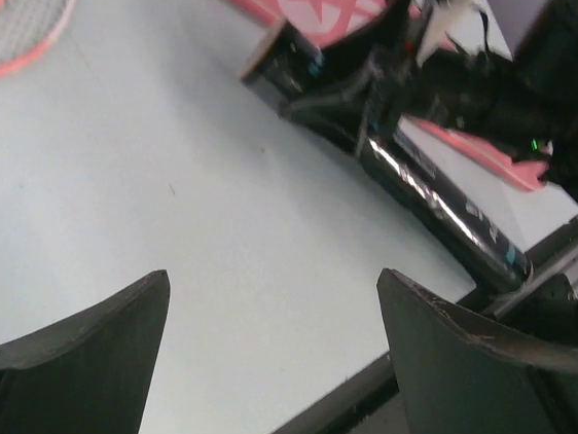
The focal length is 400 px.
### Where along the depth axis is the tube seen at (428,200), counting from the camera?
419 millimetres.

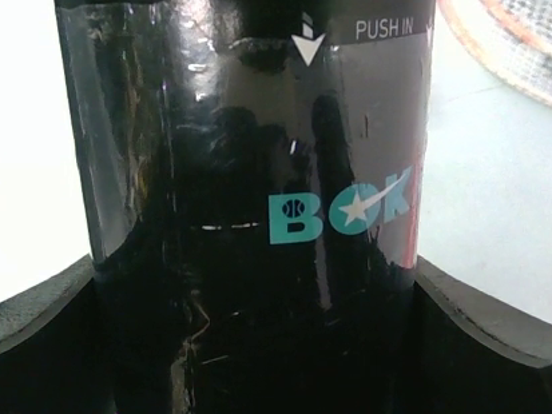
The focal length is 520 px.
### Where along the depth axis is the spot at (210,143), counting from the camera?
74 millimetres.

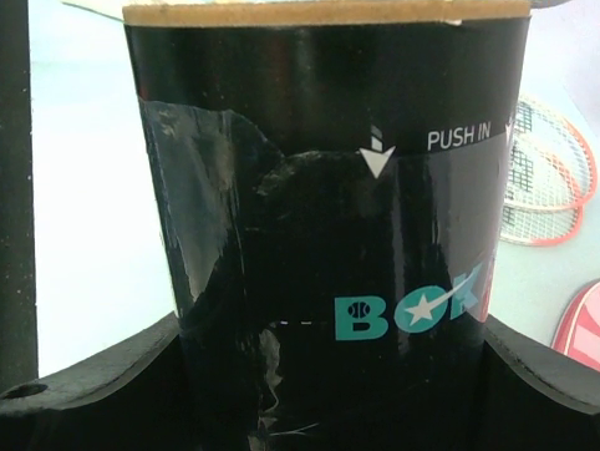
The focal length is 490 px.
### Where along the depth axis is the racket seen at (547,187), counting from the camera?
577 millimetres.

